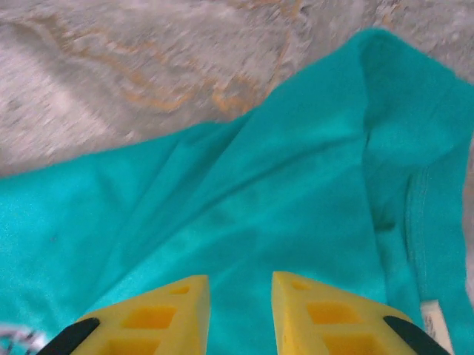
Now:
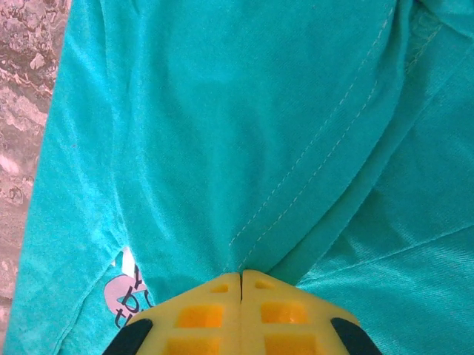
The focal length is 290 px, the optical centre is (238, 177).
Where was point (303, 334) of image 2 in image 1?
on the gripper
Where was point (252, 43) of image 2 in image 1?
out of view
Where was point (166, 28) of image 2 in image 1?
out of view
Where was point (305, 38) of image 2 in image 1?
out of view
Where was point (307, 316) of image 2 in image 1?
on the gripper
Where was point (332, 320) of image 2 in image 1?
on the gripper
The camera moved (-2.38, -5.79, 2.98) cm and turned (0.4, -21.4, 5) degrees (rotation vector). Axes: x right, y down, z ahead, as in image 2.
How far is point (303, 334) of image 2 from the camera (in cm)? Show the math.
Same point in image 1: it moves with the camera, so can't triangulate
Depth ~ 5.8 cm
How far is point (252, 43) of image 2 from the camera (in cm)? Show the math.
Same point in image 1: out of view, so can't triangulate
Depth ~ 10.4 cm
